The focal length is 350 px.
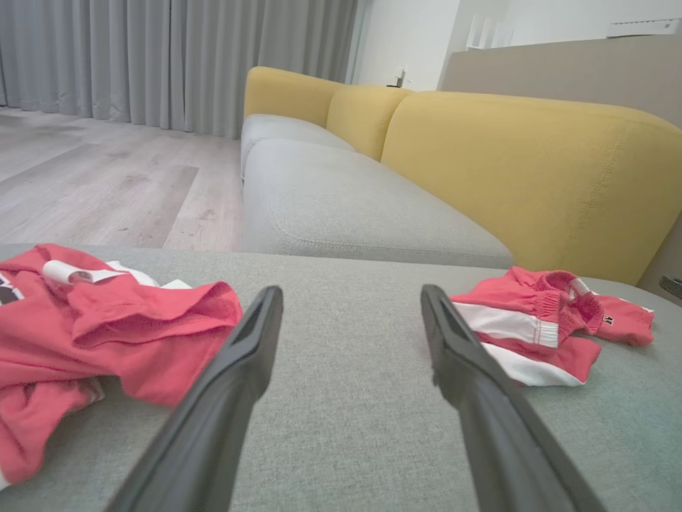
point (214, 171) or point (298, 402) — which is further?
point (214, 171)

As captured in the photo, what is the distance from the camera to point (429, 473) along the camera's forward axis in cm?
19.2

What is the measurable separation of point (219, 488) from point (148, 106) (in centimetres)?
378.3

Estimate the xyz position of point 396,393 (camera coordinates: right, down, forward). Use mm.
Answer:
(40, 98, 241)

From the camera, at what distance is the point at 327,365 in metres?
0.255

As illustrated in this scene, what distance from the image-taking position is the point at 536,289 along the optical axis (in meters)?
0.338

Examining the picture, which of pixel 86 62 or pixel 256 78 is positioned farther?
pixel 86 62

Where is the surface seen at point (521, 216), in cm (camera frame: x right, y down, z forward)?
(43.1, -9.4, 81.2)

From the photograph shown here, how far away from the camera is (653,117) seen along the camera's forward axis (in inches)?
26.82

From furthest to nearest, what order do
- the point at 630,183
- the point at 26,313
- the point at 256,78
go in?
the point at 256,78, the point at 630,183, the point at 26,313

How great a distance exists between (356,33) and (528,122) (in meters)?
2.942

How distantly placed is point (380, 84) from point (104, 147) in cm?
191.9

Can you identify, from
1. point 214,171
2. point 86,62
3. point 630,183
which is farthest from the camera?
point 86,62

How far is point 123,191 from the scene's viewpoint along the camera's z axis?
1588 mm

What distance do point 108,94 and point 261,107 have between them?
150.7cm

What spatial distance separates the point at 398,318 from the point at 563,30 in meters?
1.741

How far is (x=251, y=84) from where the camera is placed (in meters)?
2.609

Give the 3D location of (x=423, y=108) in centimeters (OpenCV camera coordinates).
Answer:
(31.9, -57.0, 135.0)

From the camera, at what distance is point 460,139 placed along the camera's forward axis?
1079mm

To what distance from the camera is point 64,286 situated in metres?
0.212

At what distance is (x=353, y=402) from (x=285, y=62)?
365.3cm

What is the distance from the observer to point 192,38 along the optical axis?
304.6cm

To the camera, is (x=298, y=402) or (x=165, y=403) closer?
(x=165, y=403)
